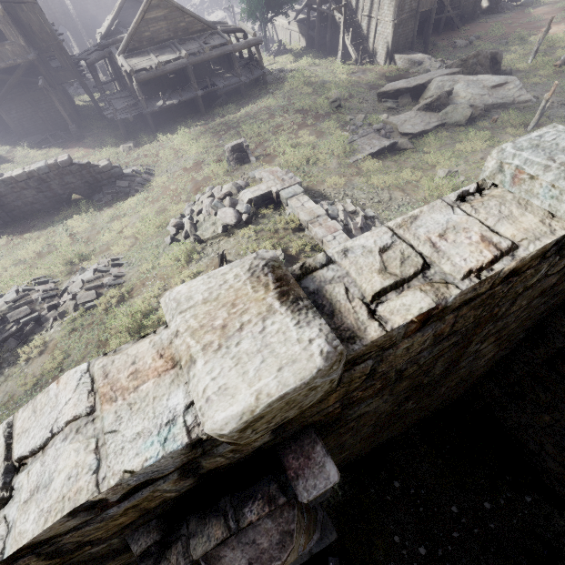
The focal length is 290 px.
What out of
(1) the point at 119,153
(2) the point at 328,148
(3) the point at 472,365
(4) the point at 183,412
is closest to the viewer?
(4) the point at 183,412

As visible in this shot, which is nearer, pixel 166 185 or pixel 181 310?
pixel 181 310

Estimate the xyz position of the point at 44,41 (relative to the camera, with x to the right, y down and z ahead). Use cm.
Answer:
(-1977, -1997, 2416)

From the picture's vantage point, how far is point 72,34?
48.0 metres

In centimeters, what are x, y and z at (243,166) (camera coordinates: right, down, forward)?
(-227, -673, 1692)

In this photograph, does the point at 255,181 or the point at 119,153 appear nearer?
the point at 255,181

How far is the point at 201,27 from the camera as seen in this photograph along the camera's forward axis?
24.9 meters

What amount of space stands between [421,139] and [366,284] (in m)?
19.2

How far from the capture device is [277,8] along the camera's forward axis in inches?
1324

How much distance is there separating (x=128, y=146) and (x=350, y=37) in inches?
978

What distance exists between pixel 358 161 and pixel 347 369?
1657 cm

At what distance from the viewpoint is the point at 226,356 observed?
4.00 ft

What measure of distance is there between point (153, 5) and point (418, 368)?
31.8 m

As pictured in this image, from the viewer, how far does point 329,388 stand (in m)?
1.37

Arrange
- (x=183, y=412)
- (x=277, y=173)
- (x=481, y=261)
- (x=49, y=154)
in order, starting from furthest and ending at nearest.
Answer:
(x=49, y=154)
(x=277, y=173)
(x=481, y=261)
(x=183, y=412)

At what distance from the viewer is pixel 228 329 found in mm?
1297

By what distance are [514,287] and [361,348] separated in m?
1.42

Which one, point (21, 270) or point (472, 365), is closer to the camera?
point (472, 365)

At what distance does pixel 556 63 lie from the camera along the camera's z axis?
23.7 meters

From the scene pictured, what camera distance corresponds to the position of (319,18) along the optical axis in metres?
33.0

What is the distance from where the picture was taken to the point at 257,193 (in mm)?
12481

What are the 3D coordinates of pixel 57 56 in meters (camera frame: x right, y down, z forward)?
(-19.37, -19.42, 25.11)

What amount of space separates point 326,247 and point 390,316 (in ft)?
30.1
